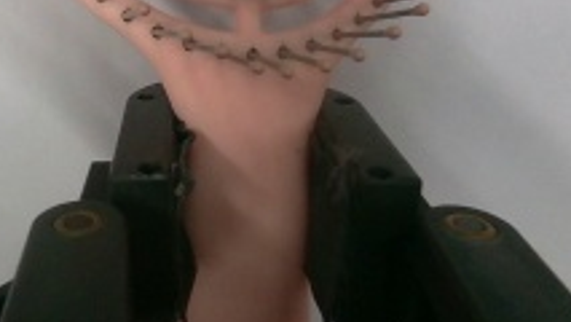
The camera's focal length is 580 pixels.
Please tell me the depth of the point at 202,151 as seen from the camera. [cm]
Depth: 8.4 cm.
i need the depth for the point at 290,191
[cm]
The point at 290,191 sits about 8.8 cm away.
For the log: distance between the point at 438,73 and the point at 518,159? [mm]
That's roughly 31 mm.
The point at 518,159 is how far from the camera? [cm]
I'd estimate 16.2 cm.
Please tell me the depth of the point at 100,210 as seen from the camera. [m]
Looks like 0.070 m.
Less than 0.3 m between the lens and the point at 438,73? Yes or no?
Yes
